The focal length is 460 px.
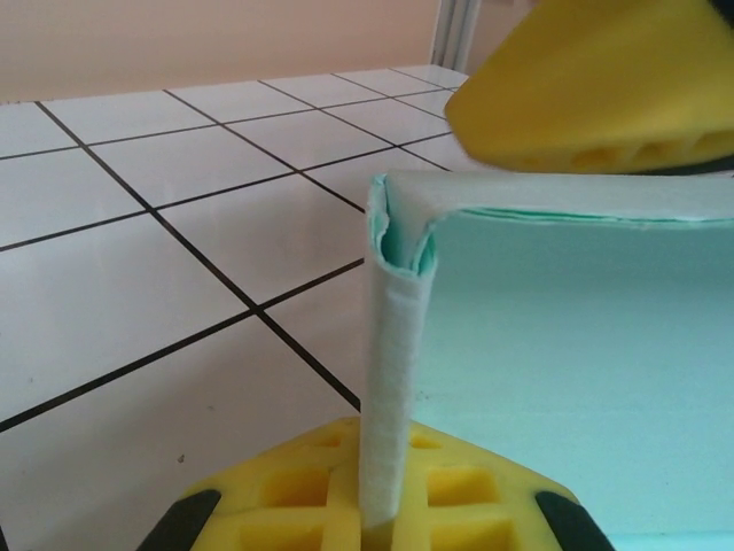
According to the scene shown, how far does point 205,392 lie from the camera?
0.155 meters

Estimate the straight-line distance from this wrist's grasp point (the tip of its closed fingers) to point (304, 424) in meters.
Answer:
0.062

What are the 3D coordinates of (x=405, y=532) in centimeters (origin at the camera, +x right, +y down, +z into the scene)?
(0.5, 3.1, 5.6)

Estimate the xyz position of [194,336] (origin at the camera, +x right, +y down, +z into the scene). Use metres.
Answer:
(-0.066, 0.023, 0.175)

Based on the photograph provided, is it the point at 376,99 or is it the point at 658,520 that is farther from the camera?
the point at 376,99

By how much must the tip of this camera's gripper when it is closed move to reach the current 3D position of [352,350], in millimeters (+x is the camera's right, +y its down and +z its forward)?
(-6, -6, 86)

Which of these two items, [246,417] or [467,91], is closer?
[467,91]

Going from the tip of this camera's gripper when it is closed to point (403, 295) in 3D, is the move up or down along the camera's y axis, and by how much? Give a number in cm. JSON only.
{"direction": "up", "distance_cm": 3.2}

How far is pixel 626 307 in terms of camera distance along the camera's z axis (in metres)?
0.095

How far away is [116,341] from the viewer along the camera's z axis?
0.168 m

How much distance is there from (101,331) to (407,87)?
0.451 metres

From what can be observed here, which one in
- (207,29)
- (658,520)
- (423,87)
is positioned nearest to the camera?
(658,520)

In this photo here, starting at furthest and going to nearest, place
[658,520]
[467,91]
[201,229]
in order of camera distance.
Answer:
[201,229]
[658,520]
[467,91]

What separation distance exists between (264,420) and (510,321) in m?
0.092

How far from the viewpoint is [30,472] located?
0.126m

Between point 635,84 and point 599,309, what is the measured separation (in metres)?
0.046

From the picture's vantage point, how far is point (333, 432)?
0.276 feet

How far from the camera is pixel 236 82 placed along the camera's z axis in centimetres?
48.1

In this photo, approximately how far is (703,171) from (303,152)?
27.0 cm

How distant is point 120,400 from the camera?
148mm

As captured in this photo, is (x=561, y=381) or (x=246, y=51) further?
(x=246, y=51)

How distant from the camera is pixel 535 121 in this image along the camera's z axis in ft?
0.301

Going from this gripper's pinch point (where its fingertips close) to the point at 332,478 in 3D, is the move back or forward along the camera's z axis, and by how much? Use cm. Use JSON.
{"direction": "back", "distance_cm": 2.5}

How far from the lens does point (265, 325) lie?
0.606ft

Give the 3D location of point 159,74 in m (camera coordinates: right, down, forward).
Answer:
(-0.193, -0.192, 0.423)

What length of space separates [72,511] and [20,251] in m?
0.135
